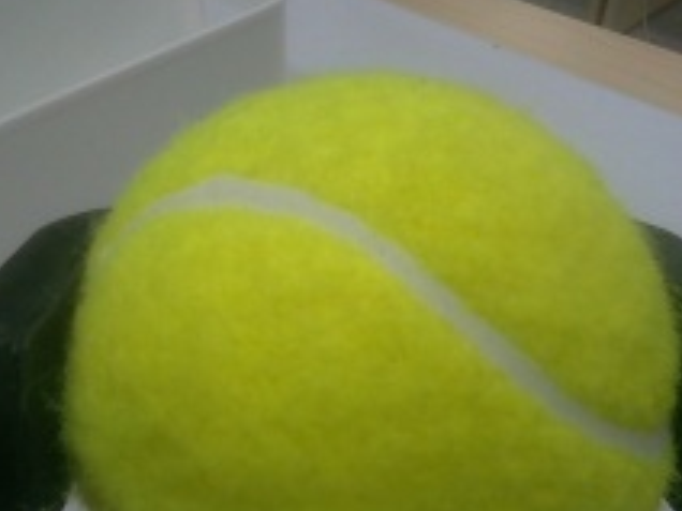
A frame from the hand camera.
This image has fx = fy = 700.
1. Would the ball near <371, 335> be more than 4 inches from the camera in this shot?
Nope
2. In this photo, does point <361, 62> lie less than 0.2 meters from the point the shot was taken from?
Nope
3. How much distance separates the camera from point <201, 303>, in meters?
It's about 0.052 meters away.
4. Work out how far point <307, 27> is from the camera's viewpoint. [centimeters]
It's about 43.6 centimeters away.
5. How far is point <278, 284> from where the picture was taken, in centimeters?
The depth is 4.9 centimeters.
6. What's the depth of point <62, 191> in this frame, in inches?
Approximately 8.7 inches.
